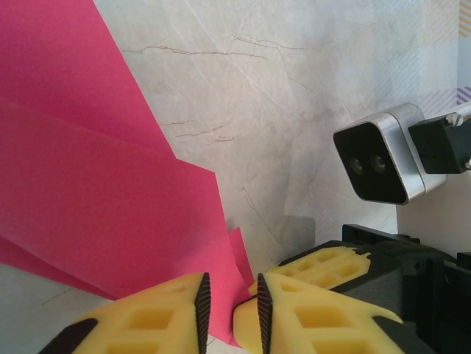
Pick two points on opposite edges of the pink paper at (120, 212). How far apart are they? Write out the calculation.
Actual size ≈ 4.6 cm
Endpoints: (92, 284), (146, 150)
Size in the image = √((146 - 92)² + (284 - 150)²) = 144 px
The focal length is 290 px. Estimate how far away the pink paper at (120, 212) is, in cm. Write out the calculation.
Depth = focal length · actual size / size in the image = 290 · 4.6 / 144 = 9.3 cm
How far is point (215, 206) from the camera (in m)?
0.12
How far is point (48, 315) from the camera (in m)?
0.08
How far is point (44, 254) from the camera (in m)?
0.08
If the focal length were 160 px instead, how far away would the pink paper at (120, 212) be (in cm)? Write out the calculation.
Depth = focal length · actual size / size in the image = 160 · 4.6 / 144 = 5.1 cm
